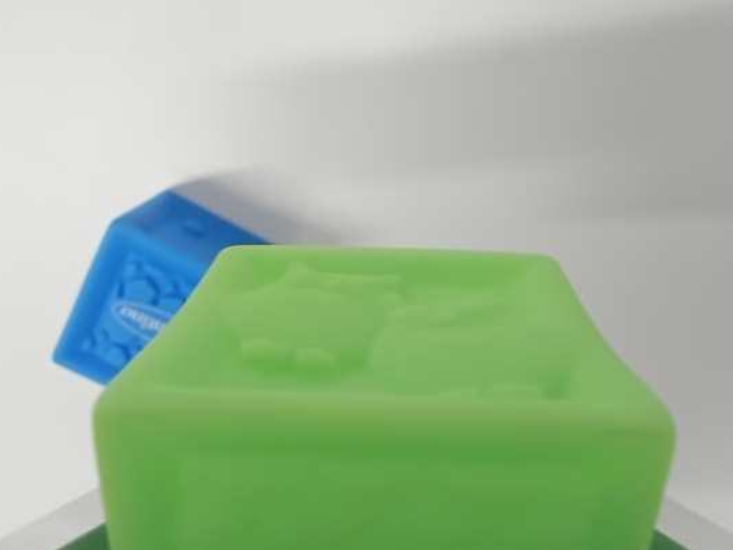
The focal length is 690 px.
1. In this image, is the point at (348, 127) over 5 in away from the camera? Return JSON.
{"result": true}
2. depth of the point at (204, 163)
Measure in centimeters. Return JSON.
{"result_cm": 26.0}
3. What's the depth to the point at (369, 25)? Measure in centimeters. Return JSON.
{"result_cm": 24.1}
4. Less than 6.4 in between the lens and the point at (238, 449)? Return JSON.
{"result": true}
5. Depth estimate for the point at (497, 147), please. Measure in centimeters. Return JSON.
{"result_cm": 25.2}
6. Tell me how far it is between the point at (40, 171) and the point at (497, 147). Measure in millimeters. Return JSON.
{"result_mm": 170}
